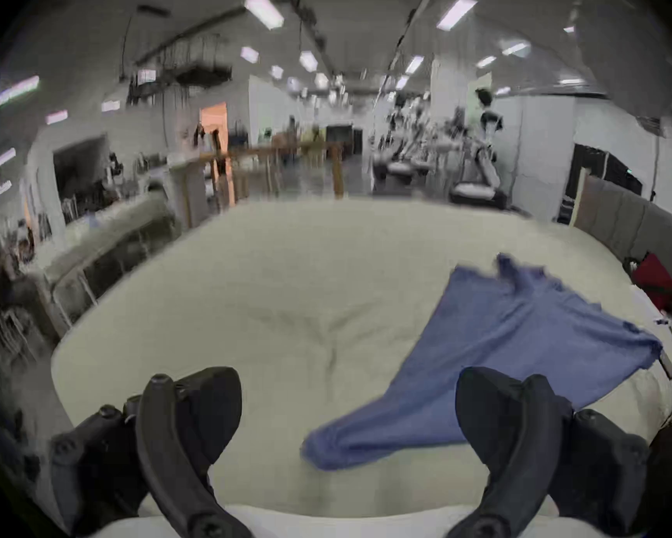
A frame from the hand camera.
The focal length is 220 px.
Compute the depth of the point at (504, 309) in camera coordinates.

13.4 inches.

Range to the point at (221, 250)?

24.8 inches.

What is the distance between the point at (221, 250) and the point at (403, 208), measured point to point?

28.9 inches.

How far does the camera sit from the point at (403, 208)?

35.8 inches.

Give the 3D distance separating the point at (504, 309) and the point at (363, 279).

11.8 inches.

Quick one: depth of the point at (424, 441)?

7.3 inches.

